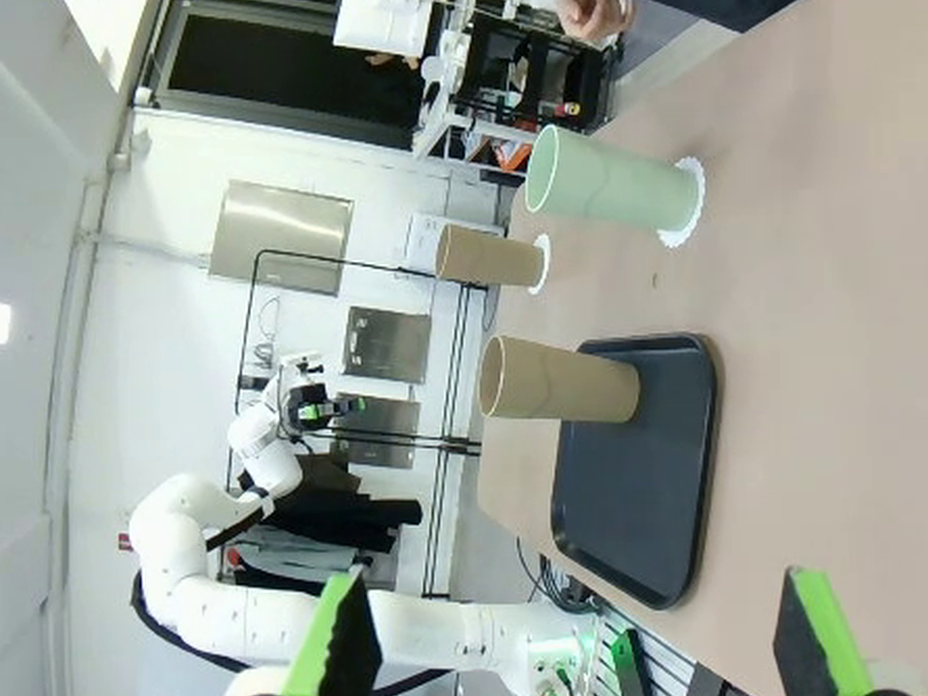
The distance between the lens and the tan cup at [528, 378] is 74.1 cm.
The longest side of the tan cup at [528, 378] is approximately 17.2 cm.
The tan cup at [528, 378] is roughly 6.8 cm across.
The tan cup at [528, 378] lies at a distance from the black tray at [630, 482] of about 16.2 cm.
